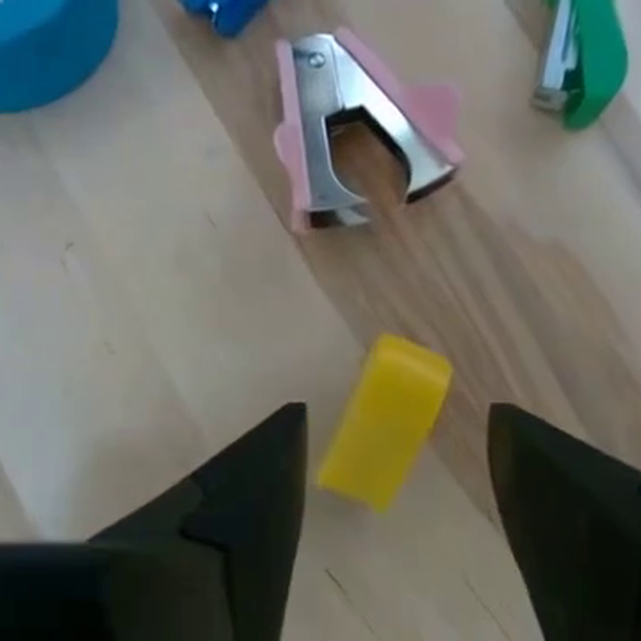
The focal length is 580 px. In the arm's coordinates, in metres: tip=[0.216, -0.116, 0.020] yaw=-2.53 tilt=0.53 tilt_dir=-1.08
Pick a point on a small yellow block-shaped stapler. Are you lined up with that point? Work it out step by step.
Small yellow block-shaped stapler: pixel (383, 419)
Spot straight below the gripper: (391, 427)
Gap right in the image ≈ -0.002 m
Gap up in the image ≈ 0.002 m
Image right, in the arm's axes = (cos(yaw), sin(yaw)) = (cos(-2.53), sin(-2.53)) = (-0.819, -0.574)
Image up, in the arm's axes = (-sin(yaw), cos(yaw)) = (0.574, -0.819)
Move = gap right * image right + gap up * image up = -0.002 * (-0.819, -0.574) + 0.002 * (0.574, -0.819) = (0.003, 0.000) m
Goal = tip + move = (0.216, -0.116) + (0.003, 0.000) = (0.219, -0.116) m
Length of the move = sqrt(0.003^2 + 0.000^2) = 0.003 m
Lined up (within 0.02 m)? 0.003 < 0.02, so yes
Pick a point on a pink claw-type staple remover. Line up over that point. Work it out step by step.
Pink claw-type staple remover: pixel (317, 107)
Spot straight below the gripper: (391, 427)
Gap right in the image ≈ -0.017 m
Gap up in the image ≈ 0.077 m
Image right, in the arm's axes = (cos(yaw), sin(yaw)) = (cos(-2.53), sin(-2.53)) = (-0.819, -0.574)
Image up, in the arm's axes = (-sin(yaw), cos(yaw)) = (0.574, -0.819)
Move = gap right * image right + gap up * image up = -0.017 * (-0.819, -0.574) + 0.077 * (0.574, -0.819) = (0.058, -0.053) m
Goal = tip + move = (0.216, -0.116) + (0.058, -0.053) = (0.274, -0.169) m
Length of the move = sqrt(0.058^2 + (-0.053)^2) = 0.079 m
Lined up before the move (within 0.02 m)? 0.079 >= 0.02, so no
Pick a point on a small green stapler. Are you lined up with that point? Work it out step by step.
Small green stapler: pixel (581, 57)
Spot straight below the gripper: (391, 427)
Gap right in the image ≈ 0.051 m
Gap up in the image ≈ 0.094 m
Image right, in the arm's axes = (cos(yaw), sin(yaw)) = (cos(-2.53), sin(-2.53)) = (-0.819, -0.574)
Image up, in the arm's axes = (-sin(yaw), cos(yaw)) = (0.574, -0.819)
Move = gap right * image right + gap up * image up = 0.051 * (-0.819, -0.574) + 0.094 * (0.574, -0.819) = (0.012, -0.106) m
Goal = tip + move = (0.216, -0.116) + (0.012, -0.106) = (0.228, -0.222) m
Length of the move = sqrt(0.012^2 + (-0.106)^2) = 0.107 m
Lined up (within 0.02 m)? 0.107 >= 0.02, so no
